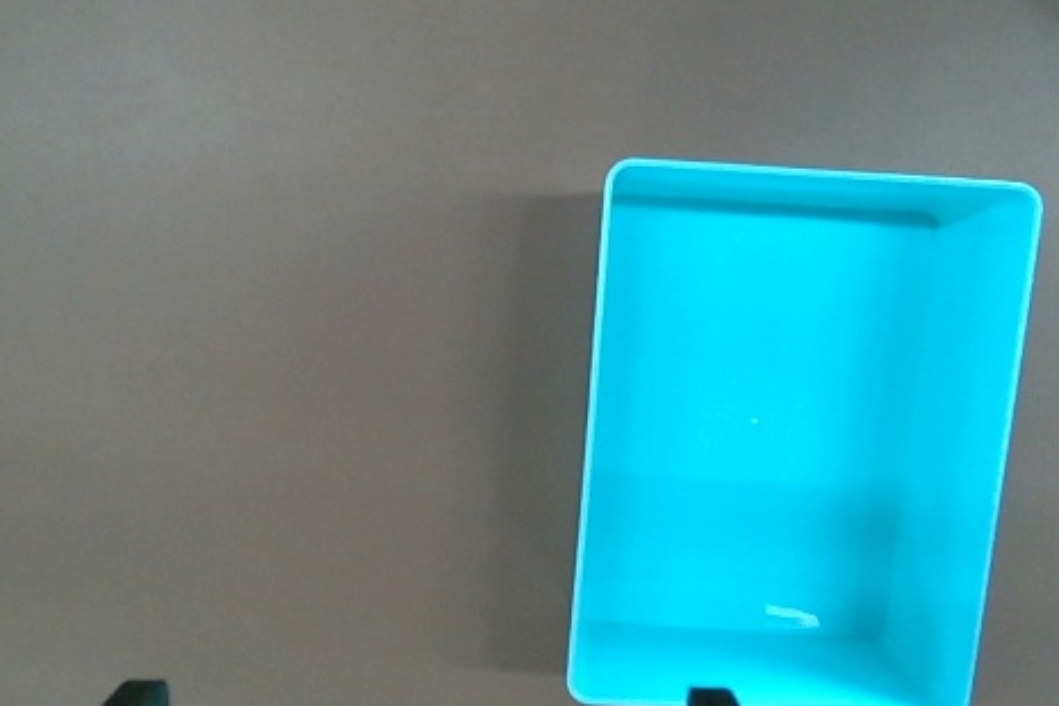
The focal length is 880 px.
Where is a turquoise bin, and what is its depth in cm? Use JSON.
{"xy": [805, 358], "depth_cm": 59.4}
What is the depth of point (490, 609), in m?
0.621
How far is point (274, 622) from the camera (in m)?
0.626
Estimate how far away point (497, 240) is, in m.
0.588
